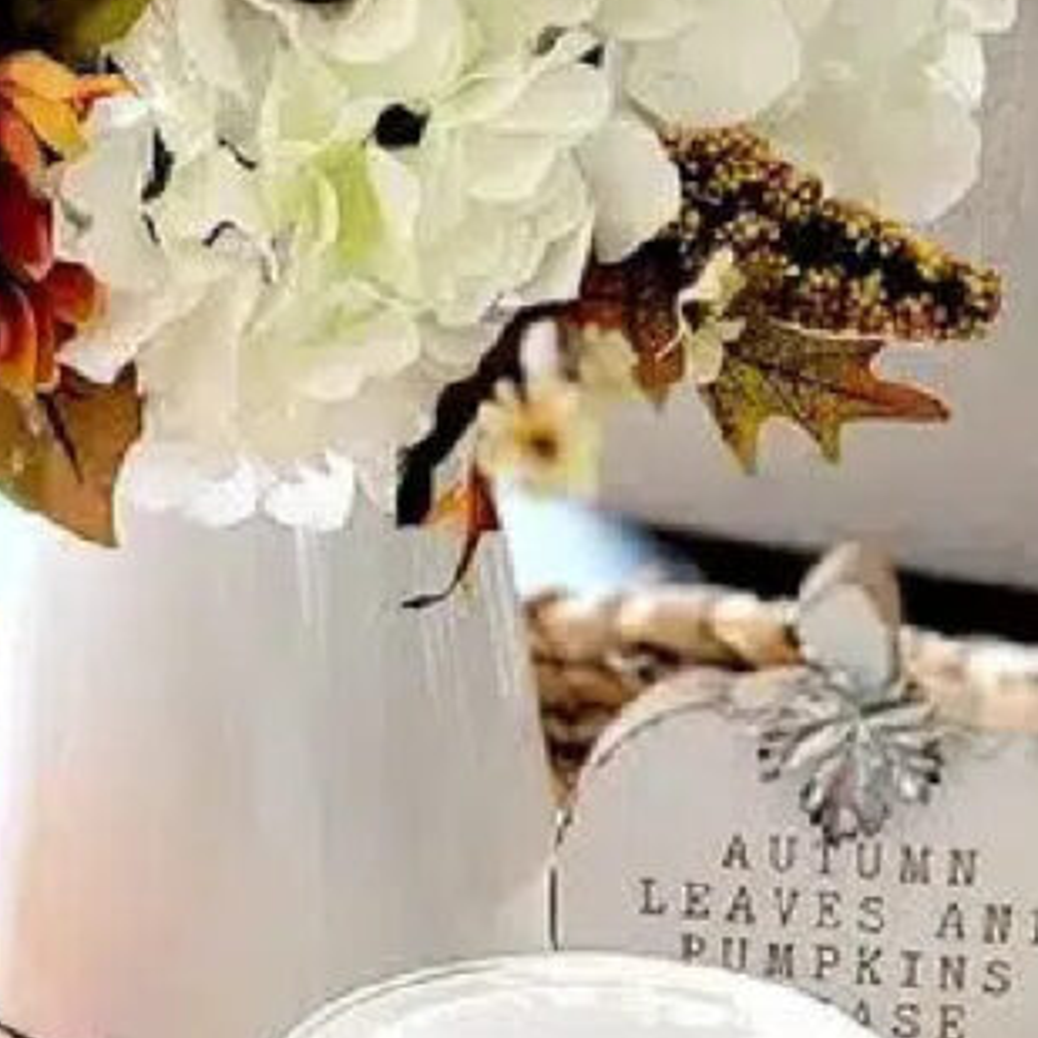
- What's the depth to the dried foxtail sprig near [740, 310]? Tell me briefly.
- The depth is 78.5 centimetres.
